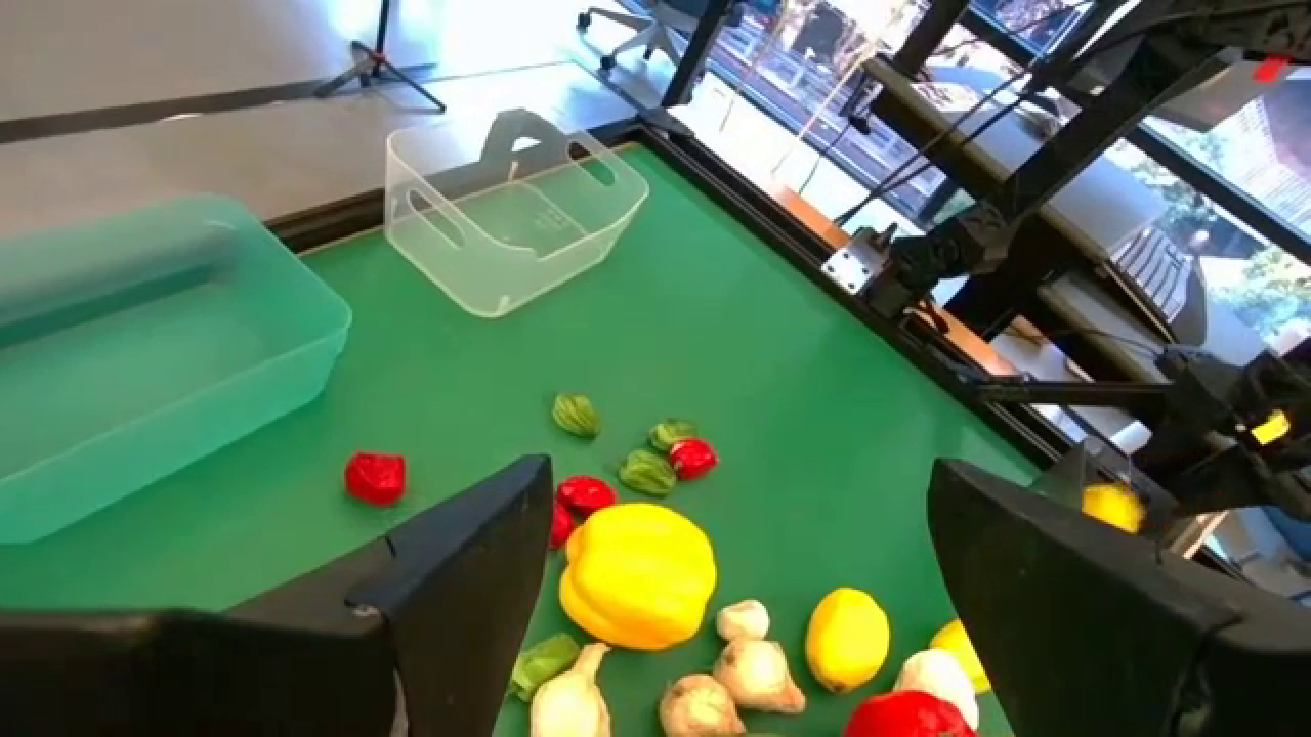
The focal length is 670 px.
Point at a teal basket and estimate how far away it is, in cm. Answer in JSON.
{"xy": [175, 326], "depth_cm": 39.3}
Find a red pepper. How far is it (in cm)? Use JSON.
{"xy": [584, 492], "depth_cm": 42.8}
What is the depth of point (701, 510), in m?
0.49
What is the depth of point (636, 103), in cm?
290.2
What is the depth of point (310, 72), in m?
2.07
